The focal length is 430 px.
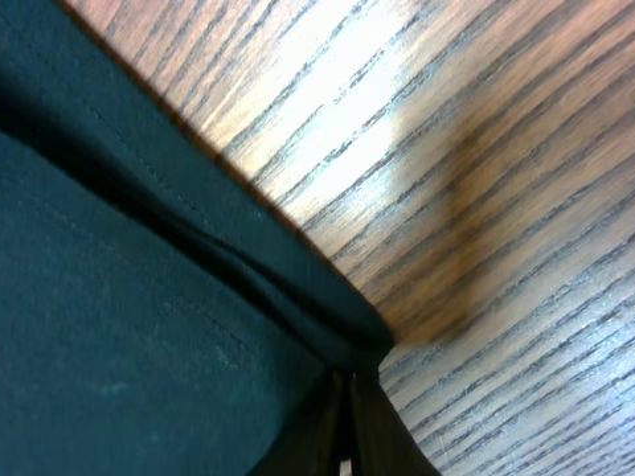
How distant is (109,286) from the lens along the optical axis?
118mm

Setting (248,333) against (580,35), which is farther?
(248,333)

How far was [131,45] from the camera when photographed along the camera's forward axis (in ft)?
0.336

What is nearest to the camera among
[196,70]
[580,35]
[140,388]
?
[580,35]

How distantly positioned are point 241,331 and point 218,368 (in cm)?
1.4

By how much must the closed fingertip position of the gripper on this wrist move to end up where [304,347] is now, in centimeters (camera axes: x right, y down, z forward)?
(-0.9, -0.7, 1.4)

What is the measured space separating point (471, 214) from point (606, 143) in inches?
1.14

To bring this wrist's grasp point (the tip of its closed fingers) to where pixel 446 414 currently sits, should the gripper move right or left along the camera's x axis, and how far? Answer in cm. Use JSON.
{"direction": "right", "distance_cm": 2.6}

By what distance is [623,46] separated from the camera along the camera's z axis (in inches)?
2.98

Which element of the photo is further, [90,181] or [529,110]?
[90,181]

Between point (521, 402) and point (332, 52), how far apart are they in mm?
91

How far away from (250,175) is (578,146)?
71 millimetres

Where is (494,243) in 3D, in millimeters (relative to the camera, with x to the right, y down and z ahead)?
(38, 1, 91)

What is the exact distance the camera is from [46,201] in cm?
11.6

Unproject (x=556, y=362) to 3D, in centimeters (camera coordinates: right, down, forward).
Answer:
(5.4, 2.8, 9.4)

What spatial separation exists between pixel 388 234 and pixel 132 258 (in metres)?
0.066

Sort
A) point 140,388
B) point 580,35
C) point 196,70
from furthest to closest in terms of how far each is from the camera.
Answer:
point 140,388 > point 196,70 > point 580,35

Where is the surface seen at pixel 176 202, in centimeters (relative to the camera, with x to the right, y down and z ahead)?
(-3.4, -0.9, 10.8)

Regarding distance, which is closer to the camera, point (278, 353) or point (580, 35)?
point (580, 35)

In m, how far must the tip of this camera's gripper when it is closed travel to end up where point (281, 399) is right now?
0.025

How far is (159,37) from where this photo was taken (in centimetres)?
10.0

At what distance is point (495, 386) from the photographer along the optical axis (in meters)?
0.099

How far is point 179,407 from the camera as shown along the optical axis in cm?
12.4

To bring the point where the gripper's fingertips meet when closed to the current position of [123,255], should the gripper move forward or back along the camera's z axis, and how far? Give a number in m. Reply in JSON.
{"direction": "forward", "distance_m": 0.020}

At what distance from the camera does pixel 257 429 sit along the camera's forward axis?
119 millimetres

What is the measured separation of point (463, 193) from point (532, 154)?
1.6 centimetres

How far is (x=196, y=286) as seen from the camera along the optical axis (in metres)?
0.112
